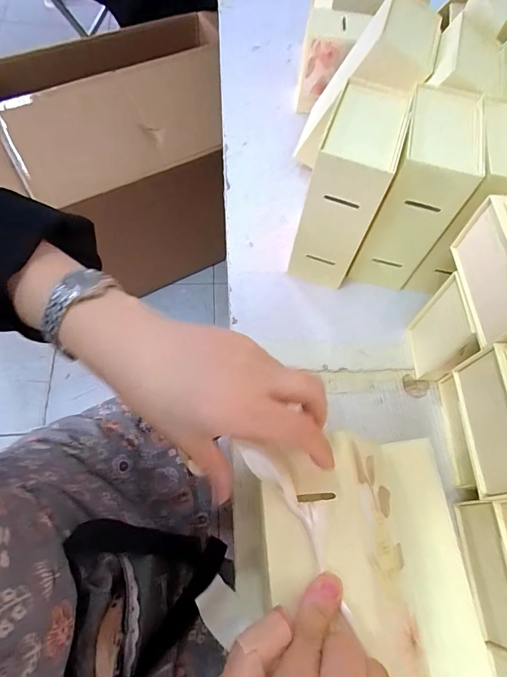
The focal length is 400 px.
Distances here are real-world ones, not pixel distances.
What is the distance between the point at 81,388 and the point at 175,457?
0.698 meters

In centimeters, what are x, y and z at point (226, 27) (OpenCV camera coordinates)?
(-4.4, -50.8, 65.8)

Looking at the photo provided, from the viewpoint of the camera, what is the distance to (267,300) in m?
0.429

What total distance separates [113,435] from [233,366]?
0.404 metres

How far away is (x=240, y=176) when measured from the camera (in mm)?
504

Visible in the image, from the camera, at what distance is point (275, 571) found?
0.233 metres

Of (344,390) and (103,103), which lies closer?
(344,390)

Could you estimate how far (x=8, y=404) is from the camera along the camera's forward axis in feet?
3.778

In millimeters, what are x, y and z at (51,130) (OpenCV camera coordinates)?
(-460, -473, 914)

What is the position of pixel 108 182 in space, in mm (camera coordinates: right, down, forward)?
(-347, -373, 961)

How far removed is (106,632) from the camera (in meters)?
0.353

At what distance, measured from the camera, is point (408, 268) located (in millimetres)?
413

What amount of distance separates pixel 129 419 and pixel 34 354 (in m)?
0.743

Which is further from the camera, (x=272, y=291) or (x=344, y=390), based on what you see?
(x=272, y=291)

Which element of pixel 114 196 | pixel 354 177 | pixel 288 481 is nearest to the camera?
pixel 288 481

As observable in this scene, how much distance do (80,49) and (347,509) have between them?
128.2 cm

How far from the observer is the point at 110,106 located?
2.982ft

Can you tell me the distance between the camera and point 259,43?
0.636 metres

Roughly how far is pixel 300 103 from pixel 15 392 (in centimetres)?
107.2

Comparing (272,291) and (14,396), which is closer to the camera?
(272,291)

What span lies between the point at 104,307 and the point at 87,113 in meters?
0.878

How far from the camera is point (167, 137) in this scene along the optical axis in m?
0.915

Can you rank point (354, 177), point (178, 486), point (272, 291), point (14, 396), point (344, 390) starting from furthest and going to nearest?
point (14, 396), point (178, 486), point (272, 291), point (344, 390), point (354, 177)
